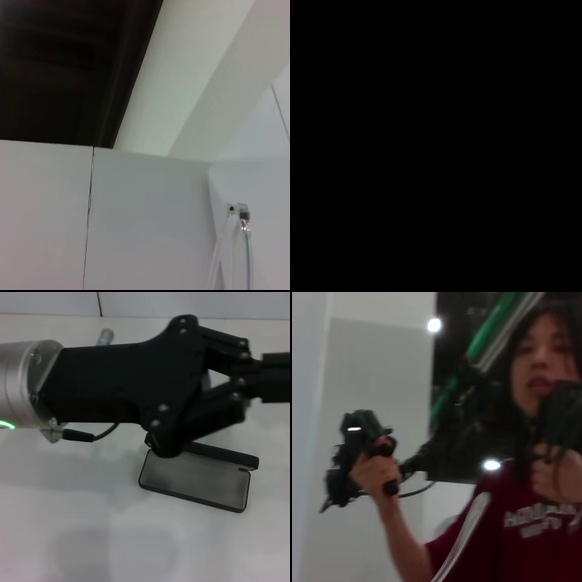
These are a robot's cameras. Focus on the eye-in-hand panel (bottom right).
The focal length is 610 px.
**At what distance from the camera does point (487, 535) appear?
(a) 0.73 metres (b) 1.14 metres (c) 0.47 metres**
(b)

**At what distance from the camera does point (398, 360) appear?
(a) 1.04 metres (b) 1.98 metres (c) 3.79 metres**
(b)

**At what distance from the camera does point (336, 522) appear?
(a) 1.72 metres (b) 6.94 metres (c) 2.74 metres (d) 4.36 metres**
(a)

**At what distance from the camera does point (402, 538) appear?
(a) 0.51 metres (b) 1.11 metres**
(b)

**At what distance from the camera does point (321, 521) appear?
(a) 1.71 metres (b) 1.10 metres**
(a)

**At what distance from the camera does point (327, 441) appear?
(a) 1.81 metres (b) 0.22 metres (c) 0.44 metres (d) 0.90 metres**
(a)

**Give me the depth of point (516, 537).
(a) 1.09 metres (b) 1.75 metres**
(a)

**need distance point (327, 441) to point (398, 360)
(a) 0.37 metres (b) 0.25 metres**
(a)

